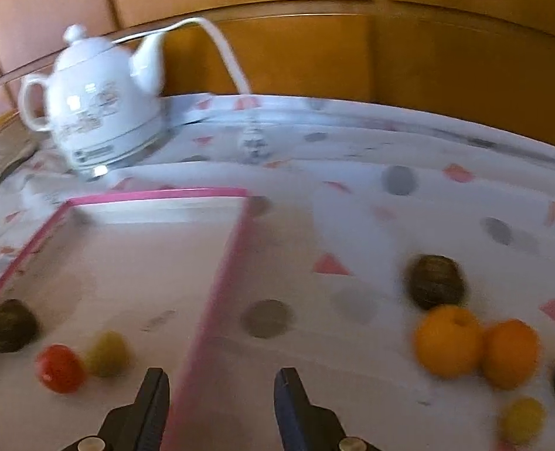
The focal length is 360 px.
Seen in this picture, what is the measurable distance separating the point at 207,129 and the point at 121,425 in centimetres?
43.7

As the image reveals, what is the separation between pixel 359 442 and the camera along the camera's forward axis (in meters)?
0.074

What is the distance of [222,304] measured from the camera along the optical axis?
8.52 inches

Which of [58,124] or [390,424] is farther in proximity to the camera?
[58,124]

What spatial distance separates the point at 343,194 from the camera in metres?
0.313

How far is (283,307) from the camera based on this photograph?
0.224m

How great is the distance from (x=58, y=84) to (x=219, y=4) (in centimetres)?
23.3

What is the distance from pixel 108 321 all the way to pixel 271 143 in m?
0.273

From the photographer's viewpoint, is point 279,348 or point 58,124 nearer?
point 279,348

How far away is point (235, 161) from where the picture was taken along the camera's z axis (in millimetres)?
389

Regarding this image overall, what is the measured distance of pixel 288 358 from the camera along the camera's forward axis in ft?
0.634

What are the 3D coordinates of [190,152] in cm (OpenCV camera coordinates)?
(-10.2, -9.0, 42.2)

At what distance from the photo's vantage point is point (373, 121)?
0.426 m

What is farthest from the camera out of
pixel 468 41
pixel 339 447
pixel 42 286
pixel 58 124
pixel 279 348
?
pixel 58 124

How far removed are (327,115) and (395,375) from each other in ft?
1.090

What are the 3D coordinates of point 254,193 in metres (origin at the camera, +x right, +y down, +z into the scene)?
(-0.021, -0.028, 0.323)

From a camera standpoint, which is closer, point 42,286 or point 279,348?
point 279,348

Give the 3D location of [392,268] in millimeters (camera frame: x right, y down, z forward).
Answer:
(82, 29, 247)

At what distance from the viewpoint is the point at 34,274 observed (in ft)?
0.858

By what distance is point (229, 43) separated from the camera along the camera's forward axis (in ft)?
1.490

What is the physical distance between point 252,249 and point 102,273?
0.395 feet

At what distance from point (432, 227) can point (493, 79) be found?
25.1 centimetres

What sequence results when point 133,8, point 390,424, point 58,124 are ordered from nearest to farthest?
1. point 390,424
2. point 58,124
3. point 133,8
